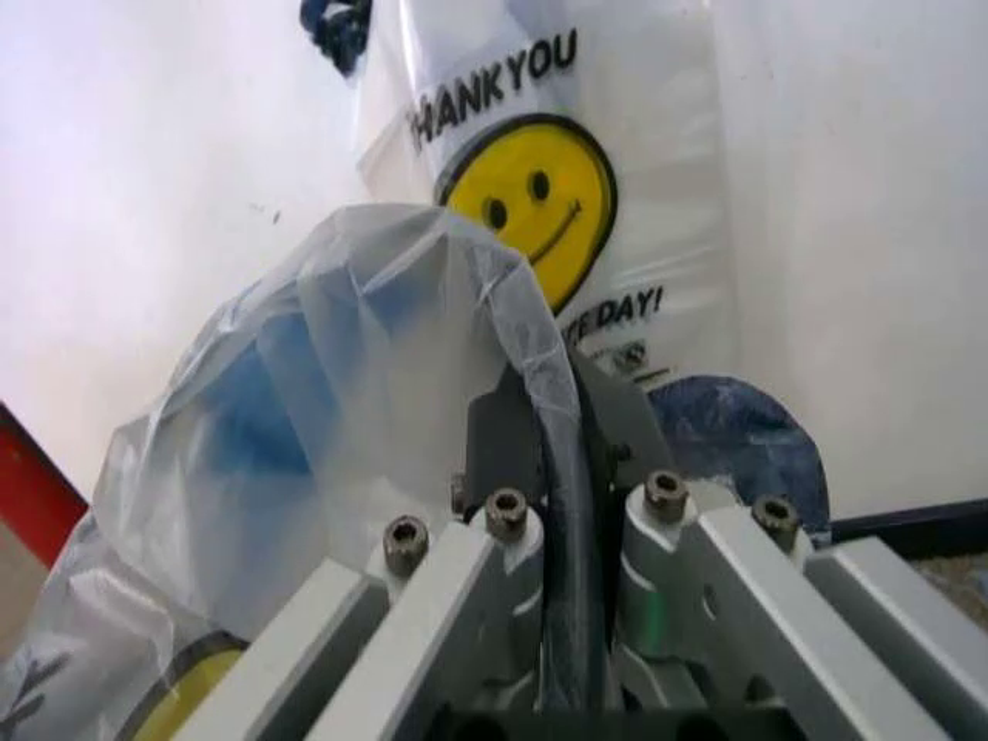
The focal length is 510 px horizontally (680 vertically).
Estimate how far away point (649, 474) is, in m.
0.084
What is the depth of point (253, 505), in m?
0.174
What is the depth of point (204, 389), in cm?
16.8
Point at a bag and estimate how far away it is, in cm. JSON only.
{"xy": [558, 119], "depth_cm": 36.5}
